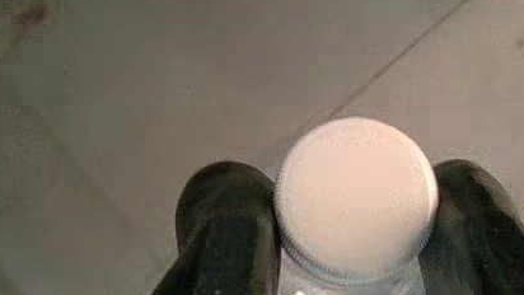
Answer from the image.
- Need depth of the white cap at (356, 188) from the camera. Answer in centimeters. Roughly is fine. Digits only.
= 9
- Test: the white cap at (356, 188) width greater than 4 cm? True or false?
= false
